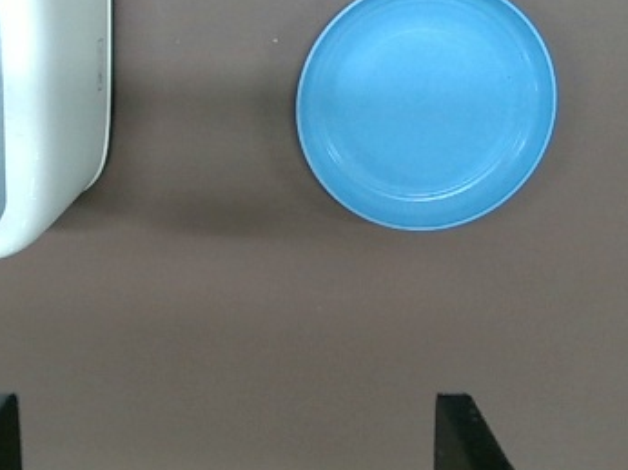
Can you say whether moving the gripper left would take it toward the blue plate located at 427,98?
1: No 2: Yes
1: No
If we drive the gripper forward 9 inches, do the fingertips go past the point where they'd be even with the blue plate located at 427,98?
1: No 2: Yes
1: No
Which vertical image direction should the gripper follow to line up with the blue plate located at 427,98?
1: down 2: up
2: up
